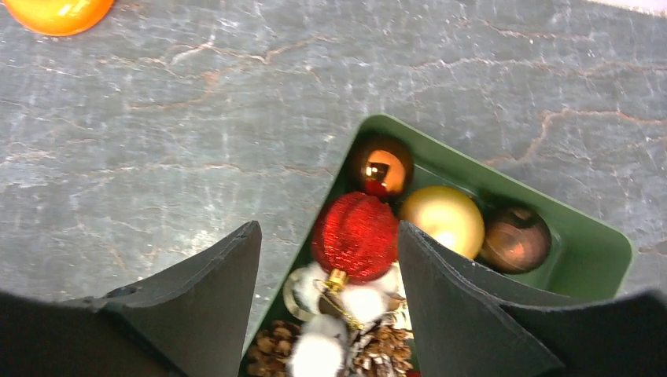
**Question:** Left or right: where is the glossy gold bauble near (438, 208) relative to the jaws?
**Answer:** Right.

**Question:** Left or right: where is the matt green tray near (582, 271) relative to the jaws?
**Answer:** Right.

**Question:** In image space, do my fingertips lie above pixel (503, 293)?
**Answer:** Yes.

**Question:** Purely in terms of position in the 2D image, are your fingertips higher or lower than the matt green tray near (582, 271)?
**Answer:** Higher.

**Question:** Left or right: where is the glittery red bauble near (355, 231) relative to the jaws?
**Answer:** Right.

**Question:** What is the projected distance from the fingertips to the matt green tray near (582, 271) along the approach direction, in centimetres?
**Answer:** 2.0cm.

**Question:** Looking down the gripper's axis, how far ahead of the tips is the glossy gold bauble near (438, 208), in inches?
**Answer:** 1.7in.

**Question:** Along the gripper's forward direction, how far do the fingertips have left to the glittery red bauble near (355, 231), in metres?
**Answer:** 0.022m.

